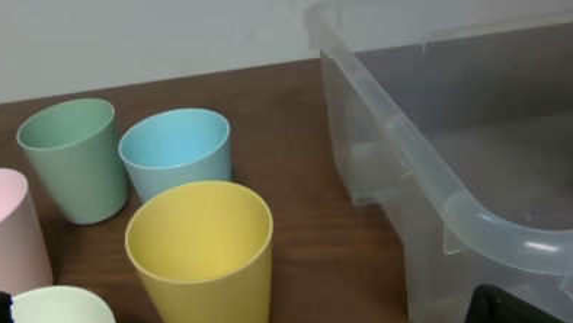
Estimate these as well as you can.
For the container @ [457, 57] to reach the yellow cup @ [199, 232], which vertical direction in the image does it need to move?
down
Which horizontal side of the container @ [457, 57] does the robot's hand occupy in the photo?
left
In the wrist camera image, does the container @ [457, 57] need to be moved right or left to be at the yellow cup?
left
